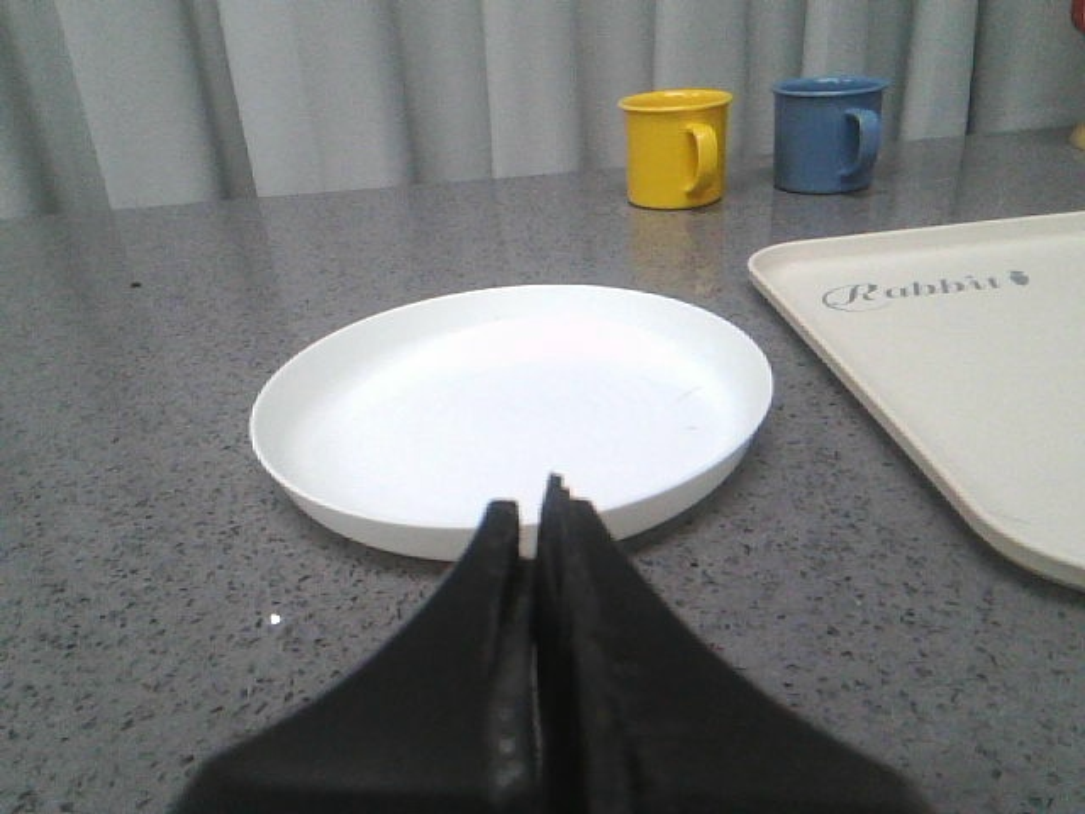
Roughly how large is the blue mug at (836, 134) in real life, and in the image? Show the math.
Real span: about 7.2 cm
Edges: (775, 134), (880, 134)
Apparent span = 880 - 775 = 105 px
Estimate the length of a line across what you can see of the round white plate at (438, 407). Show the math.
Real span: about 16.8 cm
Edges: (251, 439), (769, 404)
Apparent span = sqrt((769 - 251)^2 + (439 - 404)^2) = 519 px
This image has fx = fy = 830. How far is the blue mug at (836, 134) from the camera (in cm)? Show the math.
Depth = focal length * real span / apparent span = 830 * 7.2 / 105 = 56.9 cm
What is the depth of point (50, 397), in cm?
36.5
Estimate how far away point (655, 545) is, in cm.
23.9
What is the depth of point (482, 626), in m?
0.083
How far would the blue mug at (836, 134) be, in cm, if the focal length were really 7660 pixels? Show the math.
Depth = focal length * real span / apparent span = 7660 * 7.2 / 105 = 525.3 cm
